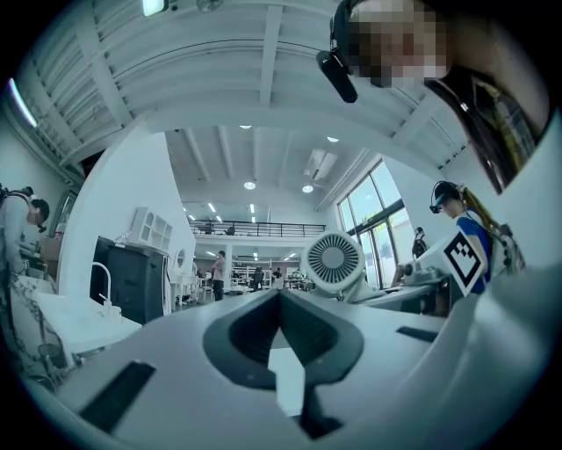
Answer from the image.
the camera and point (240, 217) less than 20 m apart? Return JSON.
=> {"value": true}
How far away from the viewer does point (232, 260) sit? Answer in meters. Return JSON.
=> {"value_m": 5.92}
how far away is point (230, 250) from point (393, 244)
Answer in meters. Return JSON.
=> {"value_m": 6.35}
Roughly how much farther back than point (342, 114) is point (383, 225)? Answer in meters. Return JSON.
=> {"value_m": 2.65}
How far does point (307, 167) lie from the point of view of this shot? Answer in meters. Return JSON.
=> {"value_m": 5.38}
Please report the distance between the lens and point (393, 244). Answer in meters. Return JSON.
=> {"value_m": 3.39}
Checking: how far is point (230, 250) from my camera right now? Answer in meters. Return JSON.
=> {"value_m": 5.84}
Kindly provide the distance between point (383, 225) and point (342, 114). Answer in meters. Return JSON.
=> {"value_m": 4.06}
